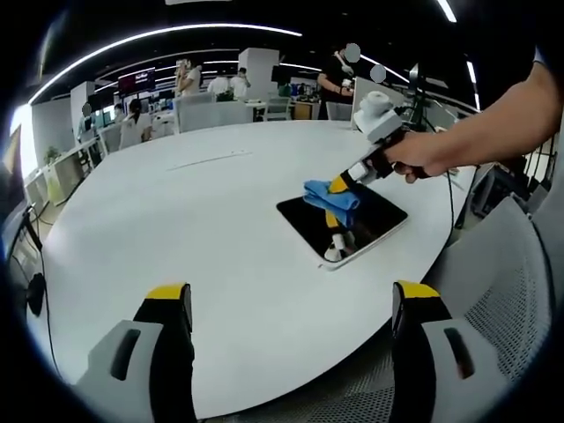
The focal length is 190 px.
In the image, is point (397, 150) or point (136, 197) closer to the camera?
point (397, 150)

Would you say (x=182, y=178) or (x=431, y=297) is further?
(x=182, y=178)

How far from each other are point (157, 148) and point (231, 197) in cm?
78.6

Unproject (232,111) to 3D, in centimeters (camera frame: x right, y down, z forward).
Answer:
(-37.1, -65.5, 106.0)

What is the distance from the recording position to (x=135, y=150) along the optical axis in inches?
33.05

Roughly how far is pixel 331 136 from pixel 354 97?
0.369m

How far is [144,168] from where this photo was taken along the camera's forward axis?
1.811 feet

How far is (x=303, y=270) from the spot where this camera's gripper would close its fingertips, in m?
0.123

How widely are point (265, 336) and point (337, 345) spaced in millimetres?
77

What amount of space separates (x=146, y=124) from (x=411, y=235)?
101.31 inches

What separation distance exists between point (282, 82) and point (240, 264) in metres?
4.136

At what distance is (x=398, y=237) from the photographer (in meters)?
0.295

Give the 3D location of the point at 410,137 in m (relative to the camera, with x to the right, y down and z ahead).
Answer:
(0.185, -0.114, 0.225)

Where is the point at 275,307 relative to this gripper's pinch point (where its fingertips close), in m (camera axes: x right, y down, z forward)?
(-0.013, 0.060, 0.072)

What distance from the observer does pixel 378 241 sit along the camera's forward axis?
0.286 metres

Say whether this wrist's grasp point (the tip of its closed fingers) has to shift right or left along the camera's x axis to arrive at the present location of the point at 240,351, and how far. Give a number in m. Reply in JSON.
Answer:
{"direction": "left", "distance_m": 0.048}

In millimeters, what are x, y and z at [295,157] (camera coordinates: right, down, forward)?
(22, -179, 598)

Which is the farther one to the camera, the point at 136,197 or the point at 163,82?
the point at 163,82

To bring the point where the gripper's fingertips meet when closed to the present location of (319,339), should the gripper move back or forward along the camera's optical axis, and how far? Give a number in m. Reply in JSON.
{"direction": "forward", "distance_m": 0.040}

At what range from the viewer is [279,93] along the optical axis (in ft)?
10.843

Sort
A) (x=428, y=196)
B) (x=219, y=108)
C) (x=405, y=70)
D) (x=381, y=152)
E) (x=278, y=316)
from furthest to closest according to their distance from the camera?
1. (x=405, y=70)
2. (x=219, y=108)
3. (x=428, y=196)
4. (x=381, y=152)
5. (x=278, y=316)

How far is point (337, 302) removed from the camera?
20.2cm

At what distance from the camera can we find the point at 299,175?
0.478 metres

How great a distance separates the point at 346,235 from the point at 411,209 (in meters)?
0.216

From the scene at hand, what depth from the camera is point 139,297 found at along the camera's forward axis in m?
0.176

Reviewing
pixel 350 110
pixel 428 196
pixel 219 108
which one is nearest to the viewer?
pixel 428 196

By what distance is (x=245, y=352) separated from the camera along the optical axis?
14.8cm
